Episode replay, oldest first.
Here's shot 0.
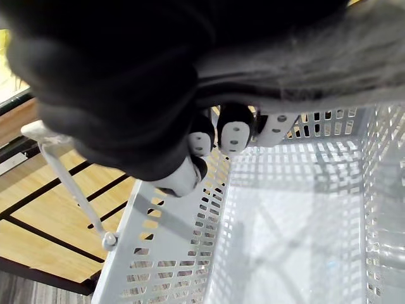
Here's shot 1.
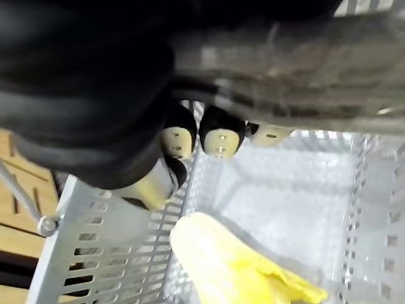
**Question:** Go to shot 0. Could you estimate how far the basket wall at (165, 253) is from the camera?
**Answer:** The depth is 222 mm.

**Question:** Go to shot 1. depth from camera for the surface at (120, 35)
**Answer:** I'd estimate 51 mm.

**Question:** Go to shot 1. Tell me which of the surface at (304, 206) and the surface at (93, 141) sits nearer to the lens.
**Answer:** I'd say the surface at (93, 141).

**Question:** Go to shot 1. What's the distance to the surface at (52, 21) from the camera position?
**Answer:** 42 mm from the camera.

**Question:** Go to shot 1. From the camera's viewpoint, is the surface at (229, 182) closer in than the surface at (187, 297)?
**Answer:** no

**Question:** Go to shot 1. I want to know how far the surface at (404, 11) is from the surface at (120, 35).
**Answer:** 59 mm or so.

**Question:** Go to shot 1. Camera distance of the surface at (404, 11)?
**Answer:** I'd say 55 mm.

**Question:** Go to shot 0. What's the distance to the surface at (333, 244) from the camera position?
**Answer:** Its depth is about 252 mm.

